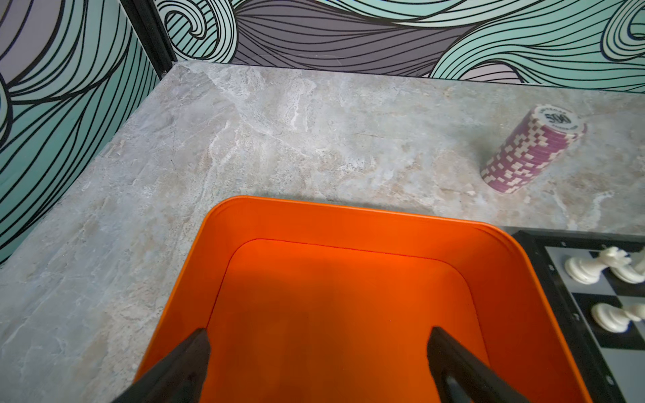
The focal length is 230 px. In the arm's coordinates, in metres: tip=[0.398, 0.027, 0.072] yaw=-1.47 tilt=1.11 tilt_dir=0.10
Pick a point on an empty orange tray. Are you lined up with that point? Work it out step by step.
Empty orange tray: pixel (349, 211)
Going straight down, the gripper lands at: (315, 355)
Offset right in the image: about 0.021 m
Offset up in the image: about 0.065 m
Image right, in the arm's axes = (cos(yaw), sin(yaw)) = (cos(-1.47), sin(-1.47)) = (0.101, -0.995)
Image up, in the arm's axes = (-sin(yaw), cos(yaw)) = (0.995, 0.101)
Move = offset right * image right + offset up * image up = 0.021 * (0.101, -0.995) + 0.065 * (0.995, 0.101) = (0.067, -0.014) m
New position = tip + move = (0.398, 0.027) + (0.067, -0.014) = (0.465, 0.013) m
Distance to move = sqrt(0.067^2 + (-0.014)^2) = 0.068 m
Lined up (within 0.02 m)? 0.068 >= 0.02, so no
